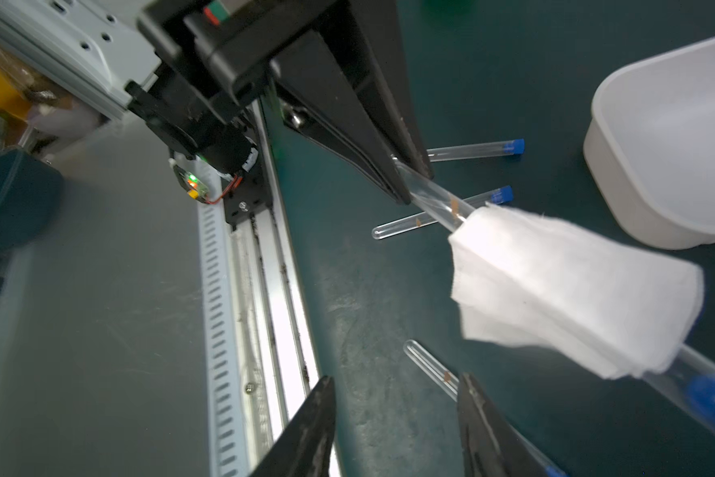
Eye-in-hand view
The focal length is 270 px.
the small blue cap seen at (502,194) left or right of hand: Right
the white cloth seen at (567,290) offset left or right of the gripper: 5.4 cm right
TCP to the white cloth along tool axis: 0.7 cm
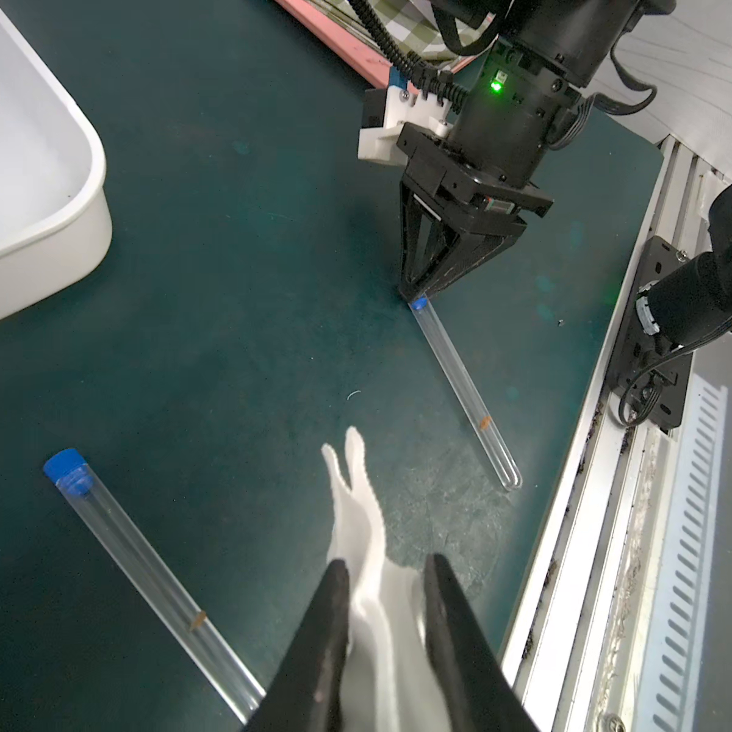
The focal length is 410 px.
the white tub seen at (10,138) left or right of hand: Left
TCP to the white tub along tool axis: 24.3 cm
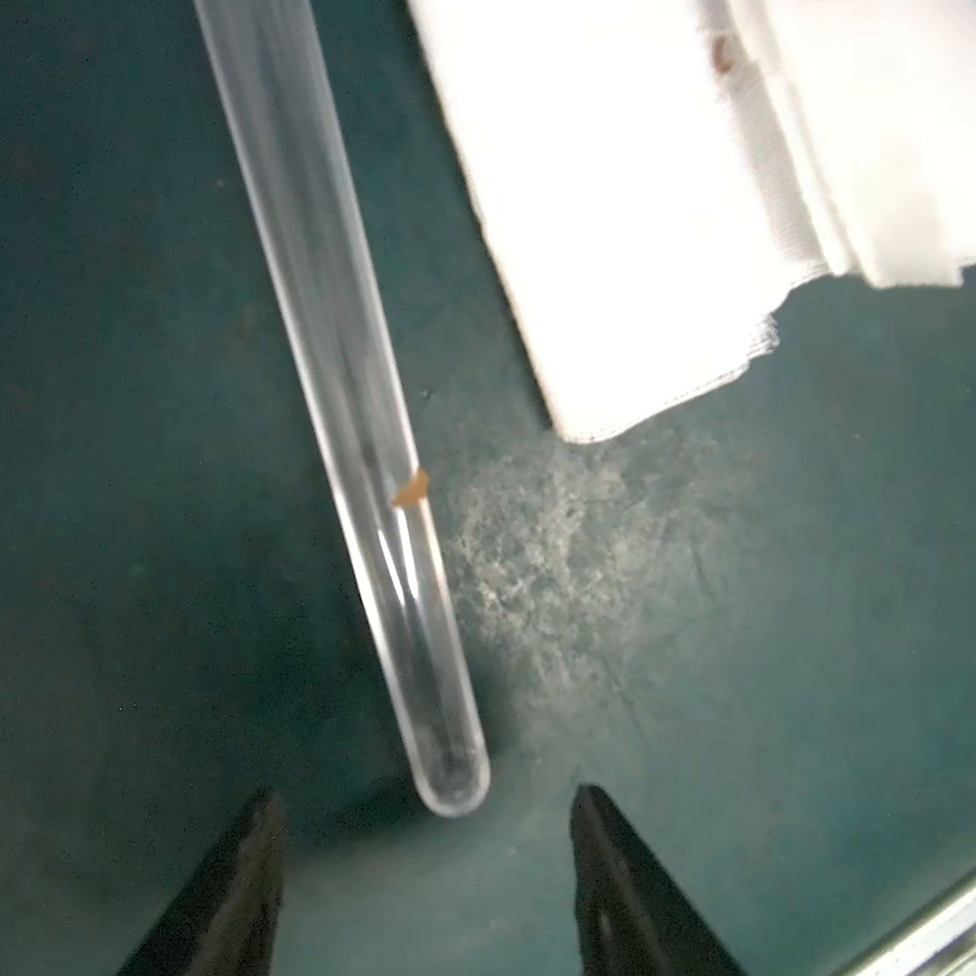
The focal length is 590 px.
the white cloth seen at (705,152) left or right of hand: Right
TCP to the test tube seen at (256,28) along tool axis: 4.4 cm
